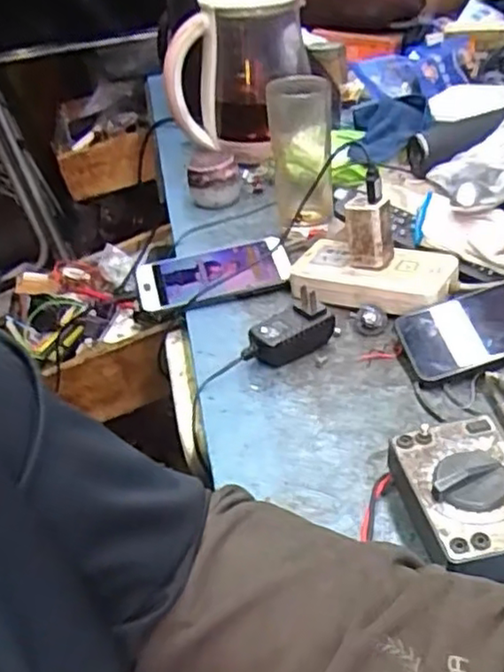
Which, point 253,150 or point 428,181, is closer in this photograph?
point 428,181

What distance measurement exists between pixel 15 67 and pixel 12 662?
1910 millimetres

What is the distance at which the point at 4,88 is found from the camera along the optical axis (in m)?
1.934

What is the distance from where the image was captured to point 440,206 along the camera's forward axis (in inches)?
26.63

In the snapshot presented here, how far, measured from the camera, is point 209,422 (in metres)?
0.546

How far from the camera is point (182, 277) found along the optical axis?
71.8cm

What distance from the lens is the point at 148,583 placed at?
0.308 m

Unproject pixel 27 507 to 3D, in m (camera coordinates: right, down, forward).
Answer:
(-0.086, 0.067, 0.262)

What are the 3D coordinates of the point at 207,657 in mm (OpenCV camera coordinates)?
(-21, 150, 303)

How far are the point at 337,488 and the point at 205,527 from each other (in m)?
0.158

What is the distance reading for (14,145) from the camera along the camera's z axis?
1.962 m

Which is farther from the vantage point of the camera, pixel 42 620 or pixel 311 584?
pixel 311 584

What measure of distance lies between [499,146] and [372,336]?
0.944 feet

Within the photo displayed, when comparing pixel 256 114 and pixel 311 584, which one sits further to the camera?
pixel 256 114

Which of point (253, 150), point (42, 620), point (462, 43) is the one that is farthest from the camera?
point (462, 43)

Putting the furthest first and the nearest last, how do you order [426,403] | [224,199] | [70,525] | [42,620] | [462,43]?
1. [462,43]
2. [224,199]
3. [426,403]
4. [70,525]
5. [42,620]

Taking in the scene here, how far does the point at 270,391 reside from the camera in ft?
1.866

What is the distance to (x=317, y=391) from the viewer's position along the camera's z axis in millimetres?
561

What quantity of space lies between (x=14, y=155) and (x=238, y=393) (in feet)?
5.320

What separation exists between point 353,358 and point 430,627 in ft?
1.105

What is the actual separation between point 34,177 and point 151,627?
1827 millimetres

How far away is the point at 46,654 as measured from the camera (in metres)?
0.245

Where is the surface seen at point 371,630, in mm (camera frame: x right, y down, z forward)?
(53, 131, 285)
